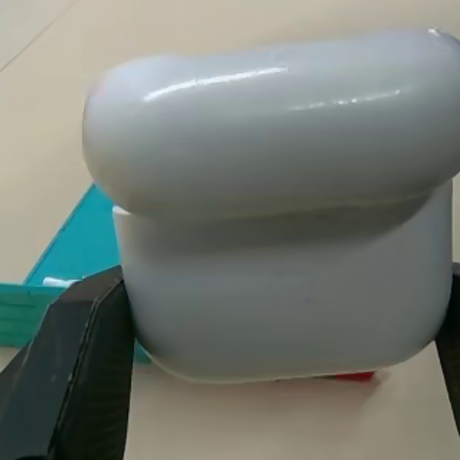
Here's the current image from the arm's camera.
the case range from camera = 0.077 m
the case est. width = 0.048 m
